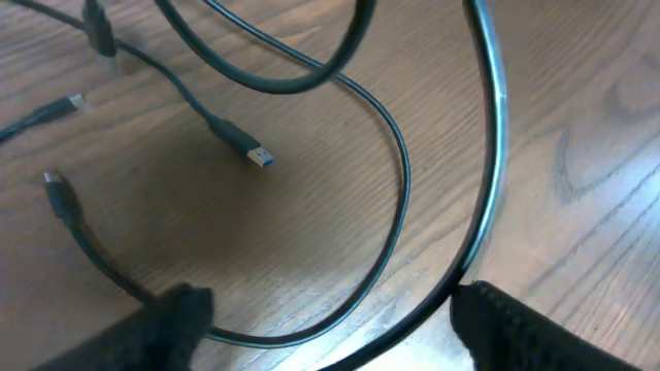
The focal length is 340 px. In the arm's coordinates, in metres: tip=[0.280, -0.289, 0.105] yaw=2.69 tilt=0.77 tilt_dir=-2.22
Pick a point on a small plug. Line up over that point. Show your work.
Small plug: pixel (97, 37)
Spot straight below the gripper: (295, 295)
Offset right in the picture ~ -0.138 m
Offset up in the picture ~ 0.158 m
Picture right, in the arm's axes = (cos(yaw), sin(yaw)) = (cos(2.69), sin(2.69)) = (-0.900, 0.436)
Picture up, in the arm's axes = (-sin(yaw), cos(yaw)) = (-0.436, -0.900)
Move = offset right * picture right + offset up * picture up = -0.138 * (-0.900, 0.436) + 0.158 * (-0.436, -0.900) = (0.055, -0.202) m
Target = tip + move = (0.280, -0.289) + (0.055, -0.202) = (0.335, -0.491) m
Length of the move = sqrt(0.055**2 + (-0.202)**2) = 0.209 m
Lined up before moving (within 0.02 m)? 0.209 >= 0.02, so no
